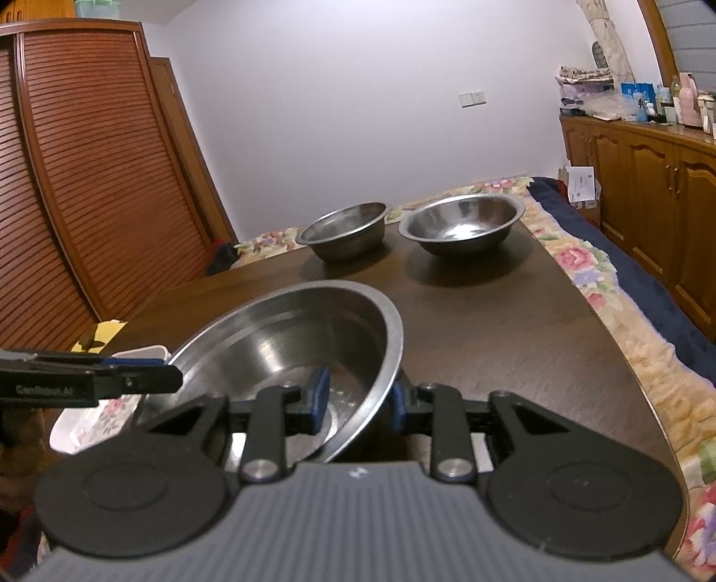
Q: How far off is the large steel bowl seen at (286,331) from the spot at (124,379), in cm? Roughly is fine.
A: 11 cm.
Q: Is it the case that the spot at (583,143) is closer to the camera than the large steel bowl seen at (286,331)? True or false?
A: False.
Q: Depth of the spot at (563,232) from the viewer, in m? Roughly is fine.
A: 0.82 m.
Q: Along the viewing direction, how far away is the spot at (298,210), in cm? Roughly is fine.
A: 226 cm.
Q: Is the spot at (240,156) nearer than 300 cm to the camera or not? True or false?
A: True.
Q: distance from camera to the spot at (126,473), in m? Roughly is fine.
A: 0.04 m.
